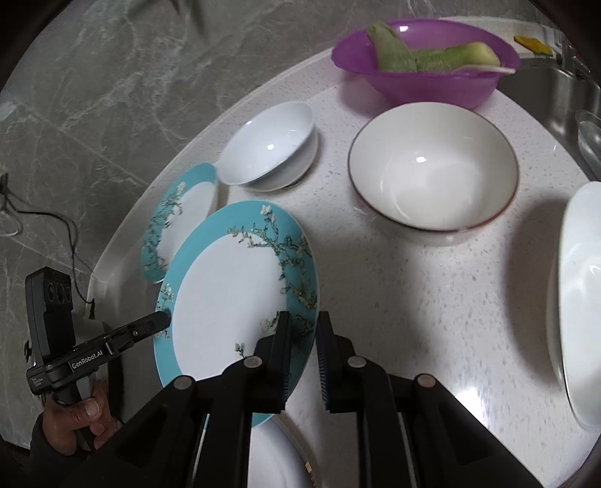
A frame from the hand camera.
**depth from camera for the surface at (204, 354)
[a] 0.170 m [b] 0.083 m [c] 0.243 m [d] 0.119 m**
a

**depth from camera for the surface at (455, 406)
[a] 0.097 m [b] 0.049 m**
b

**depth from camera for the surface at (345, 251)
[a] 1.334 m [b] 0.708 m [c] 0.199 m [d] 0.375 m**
c

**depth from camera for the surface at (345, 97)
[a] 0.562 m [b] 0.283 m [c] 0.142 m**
b

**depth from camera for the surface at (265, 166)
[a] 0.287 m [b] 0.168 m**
a

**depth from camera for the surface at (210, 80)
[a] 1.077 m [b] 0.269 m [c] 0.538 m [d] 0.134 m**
b

